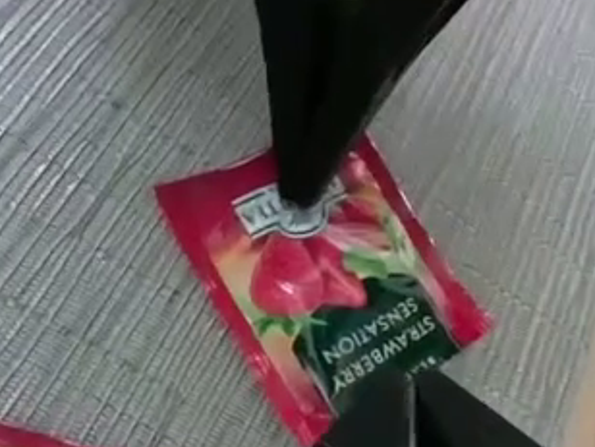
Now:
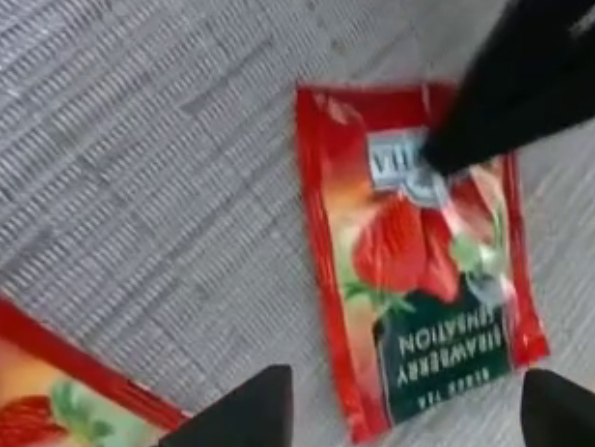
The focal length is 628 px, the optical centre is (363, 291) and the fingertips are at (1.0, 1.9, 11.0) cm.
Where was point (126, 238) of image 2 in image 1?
[52, 341]
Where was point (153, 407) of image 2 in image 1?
out of view
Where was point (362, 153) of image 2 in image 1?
[232, 217]
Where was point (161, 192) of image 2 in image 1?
[70, 299]
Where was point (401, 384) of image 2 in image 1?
[339, 389]
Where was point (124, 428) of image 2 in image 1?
out of view
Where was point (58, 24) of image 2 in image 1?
out of view
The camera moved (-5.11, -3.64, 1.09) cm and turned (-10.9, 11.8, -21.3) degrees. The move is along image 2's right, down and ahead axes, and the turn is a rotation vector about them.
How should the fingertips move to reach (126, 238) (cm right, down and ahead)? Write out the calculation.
In image 1: (52, 341)
Lens distortion: small
Corrected for the turn = (52, 341) rotated by (10.9, -11.8, 21.3) degrees = (-110, 59)
Parallax in x = -110 - 126 = -236 px
Pixels from centre = -110 - 363 = -473 px
Depth = (focal length * move right - pixels from centre * move ahead) / parallax = (628 * (-5.11) - (-473) * 1.09) / (-236) = (-3209.08 - (-515.57)) / (-236) = -2693.51 / (-236) = 11.4 cm
Right of the camera = (x - centre x) * depth / focal length = (126 - 363) * 11.4 / 628 = -4.3 cm
Down from the camera = (y - centre y) * depth / focal length = (238 - 291) * 11.4 / 628 = -1.0 cm
Offset = (right, down, depth) - fingertips = (-4.3, -1.0, 11.4) - (1.0, 1.9, 11.0) = (-5.3, -2.9, 0.4) cm
Between the fingers? no
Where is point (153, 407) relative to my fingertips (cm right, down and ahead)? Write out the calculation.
In image 1: out of view, so can't triangulate
Depth by eye ≈ 11.9 cm
Right of the camera = (x - centre x) * depth / focal length = (153 - 363) * 11.9 / 628 = -4.0 cm
Down from the camera = (y - centre y) * depth / focal length = (407 - 291) * 11.9 / 628 = 2.2 cm
Offset = (right, down, depth) - fingertips = (-4.0, 2.2, 11.9) - (1.0, 1.9, 11.0) = (-5.0, 0.3, 0.9) cm
Between the fingers? no
